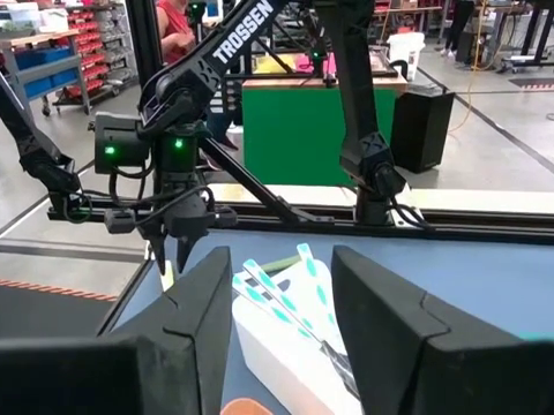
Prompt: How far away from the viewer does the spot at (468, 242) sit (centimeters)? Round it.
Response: about 64cm

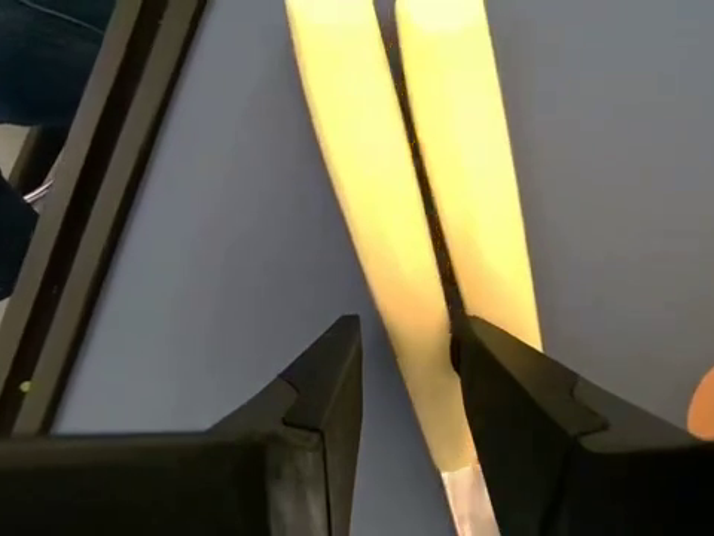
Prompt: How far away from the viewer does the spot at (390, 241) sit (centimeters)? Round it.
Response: about 10cm

